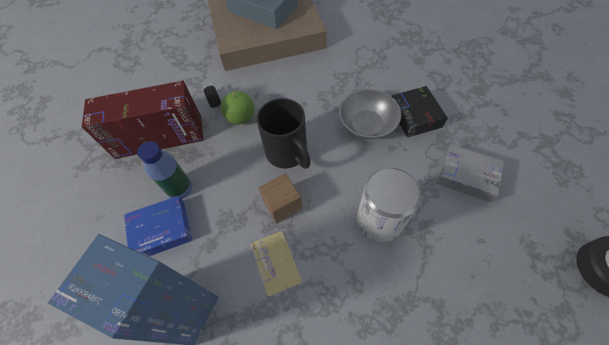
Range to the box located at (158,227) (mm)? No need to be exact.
511 mm
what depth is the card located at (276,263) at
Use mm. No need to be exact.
502 mm
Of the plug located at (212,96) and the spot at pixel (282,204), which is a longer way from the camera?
the plug located at (212,96)
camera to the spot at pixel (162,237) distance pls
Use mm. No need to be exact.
503 mm
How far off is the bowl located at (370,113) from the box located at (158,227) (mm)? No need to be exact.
420 mm
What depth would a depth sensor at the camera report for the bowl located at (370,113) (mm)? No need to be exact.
630 mm
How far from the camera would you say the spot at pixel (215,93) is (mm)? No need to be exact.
629 mm
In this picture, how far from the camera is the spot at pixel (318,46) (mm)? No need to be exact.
717 mm
